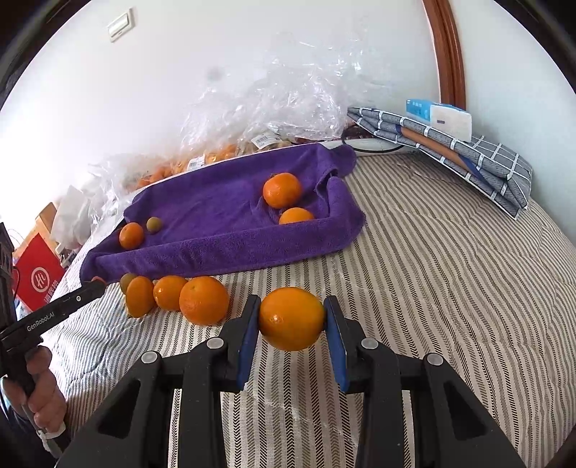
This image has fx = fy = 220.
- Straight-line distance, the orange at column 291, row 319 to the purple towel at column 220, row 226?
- around 18.1 cm
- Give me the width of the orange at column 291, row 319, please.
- around 3.3 cm
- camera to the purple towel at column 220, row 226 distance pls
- around 25.1 cm
